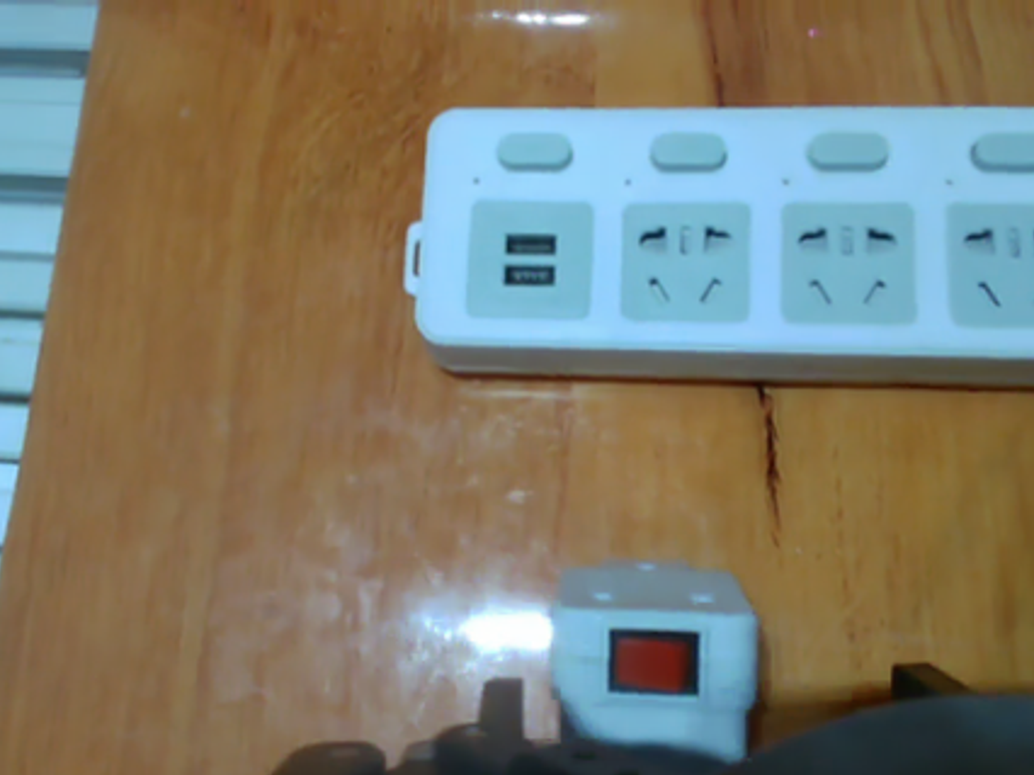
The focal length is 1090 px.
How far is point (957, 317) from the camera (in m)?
0.282
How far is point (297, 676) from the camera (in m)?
0.308
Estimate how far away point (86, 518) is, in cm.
32.5
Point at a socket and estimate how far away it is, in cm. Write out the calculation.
Pixel: (850, 241)
Endpoints: (782, 264), (913, 264)
Apparent span = 913 - 782 = 131 px
Actual span ≈ 3.3 cm
Distance = focal length × actual span / apparent span = 1090 × 3.3 / 131 = 27.5 cm
